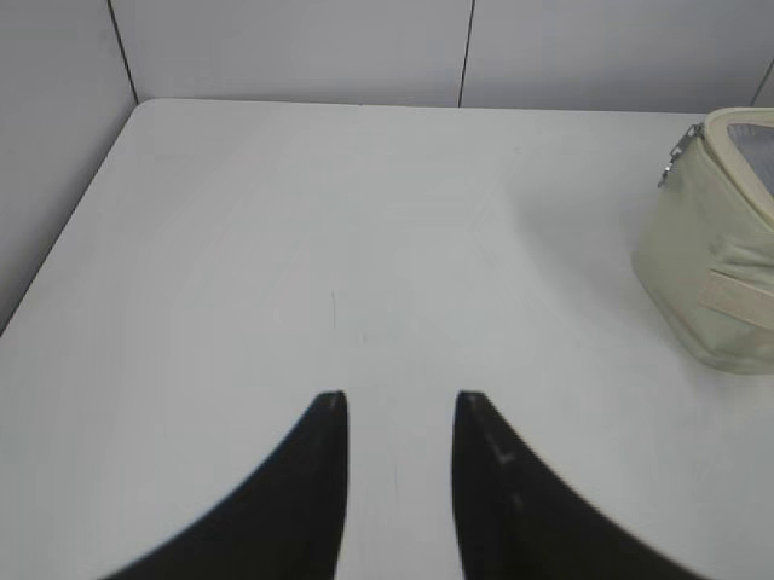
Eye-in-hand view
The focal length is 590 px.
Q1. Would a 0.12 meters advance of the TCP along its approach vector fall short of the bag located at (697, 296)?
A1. Yes.

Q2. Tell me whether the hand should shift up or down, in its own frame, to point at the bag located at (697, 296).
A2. Down.

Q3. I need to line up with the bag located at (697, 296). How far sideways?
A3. 0.212 meters right.

